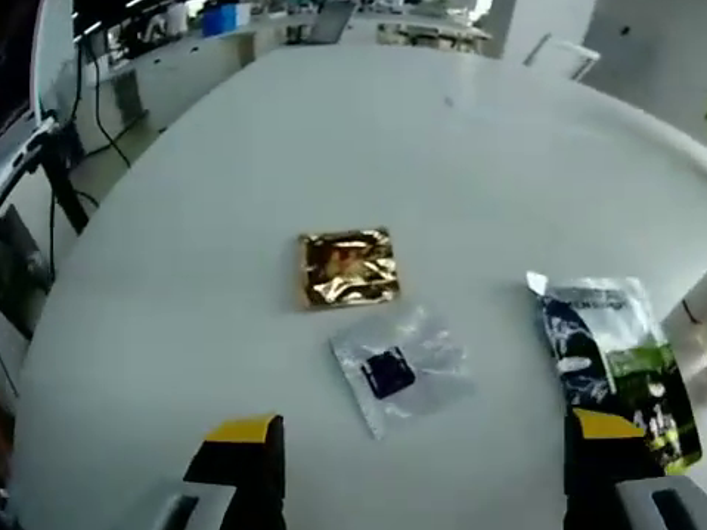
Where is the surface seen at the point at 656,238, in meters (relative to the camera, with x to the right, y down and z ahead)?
(0.319, -0.036, 0.216)

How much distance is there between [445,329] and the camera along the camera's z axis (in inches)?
6.55

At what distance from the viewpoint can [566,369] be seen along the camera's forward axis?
13.9 centimetres

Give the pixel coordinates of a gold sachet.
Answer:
(349, 267)

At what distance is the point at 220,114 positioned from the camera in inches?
16.19

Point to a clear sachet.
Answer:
(396,368)

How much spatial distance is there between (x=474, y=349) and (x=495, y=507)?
0.09m

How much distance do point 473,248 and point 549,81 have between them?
32.37 inches

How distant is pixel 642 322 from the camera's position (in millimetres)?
151

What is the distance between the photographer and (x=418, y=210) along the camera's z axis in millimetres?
235

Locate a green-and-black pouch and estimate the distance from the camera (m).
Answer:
(617, 368), 0.132 m

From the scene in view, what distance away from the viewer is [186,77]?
184.4 centimetres

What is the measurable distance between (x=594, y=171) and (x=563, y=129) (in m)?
0.14

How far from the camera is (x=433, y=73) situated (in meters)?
0.54

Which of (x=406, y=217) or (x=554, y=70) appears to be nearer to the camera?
(x=406, y=217)

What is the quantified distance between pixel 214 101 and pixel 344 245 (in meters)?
0.45

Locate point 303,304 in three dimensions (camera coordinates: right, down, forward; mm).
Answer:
(-30, 23, 183)

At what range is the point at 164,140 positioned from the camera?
14.71 inches

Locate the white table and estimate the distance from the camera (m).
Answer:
(207, 216), 0.244 m

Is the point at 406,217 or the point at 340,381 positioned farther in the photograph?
the point at 406,217

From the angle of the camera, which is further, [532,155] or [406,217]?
[532,155]
